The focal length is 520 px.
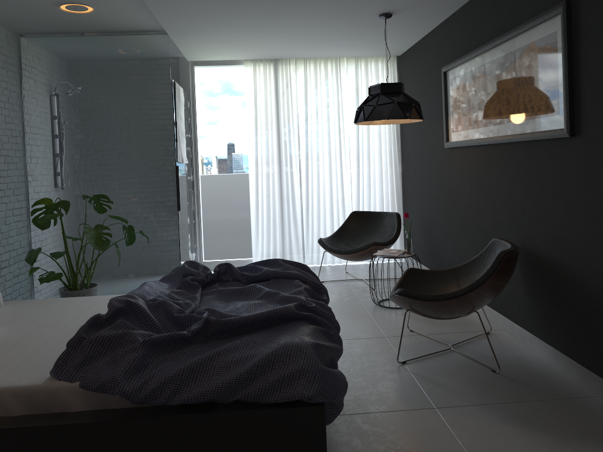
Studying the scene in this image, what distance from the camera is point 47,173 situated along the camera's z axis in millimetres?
4946

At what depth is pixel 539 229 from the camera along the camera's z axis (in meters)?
3.23

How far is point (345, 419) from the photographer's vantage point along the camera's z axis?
2.63 metres

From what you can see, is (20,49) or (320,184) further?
(320,184)

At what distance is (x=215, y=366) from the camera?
2116 mm

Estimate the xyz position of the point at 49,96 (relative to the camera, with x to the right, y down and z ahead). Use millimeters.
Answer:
(-2380, -1217, 4865)

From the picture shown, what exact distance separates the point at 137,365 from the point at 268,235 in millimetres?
4218

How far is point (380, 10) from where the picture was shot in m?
4.17

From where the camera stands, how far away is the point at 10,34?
4643 mm

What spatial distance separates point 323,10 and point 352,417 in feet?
10.0

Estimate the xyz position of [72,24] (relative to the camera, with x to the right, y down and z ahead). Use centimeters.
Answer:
(-202, -178, 448)

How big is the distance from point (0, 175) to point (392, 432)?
12.6 ft

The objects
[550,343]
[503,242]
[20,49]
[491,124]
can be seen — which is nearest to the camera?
[550,343]

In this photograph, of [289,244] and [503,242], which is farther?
[289,244]

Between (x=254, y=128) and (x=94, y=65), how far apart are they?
6.39ft

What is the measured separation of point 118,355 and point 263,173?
4.27m

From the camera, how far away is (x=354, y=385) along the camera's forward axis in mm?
3007

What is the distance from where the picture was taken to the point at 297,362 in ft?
6.89

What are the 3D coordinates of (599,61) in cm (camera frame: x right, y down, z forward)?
(146, -81, 251)

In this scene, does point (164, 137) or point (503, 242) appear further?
point (164, 137)

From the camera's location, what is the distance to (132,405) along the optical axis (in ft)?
6.87

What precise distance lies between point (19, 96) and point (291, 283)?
3508mm

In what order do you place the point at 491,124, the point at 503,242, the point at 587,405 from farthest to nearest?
the point at 491,124 > the point at 503,242 > the point at 587,405
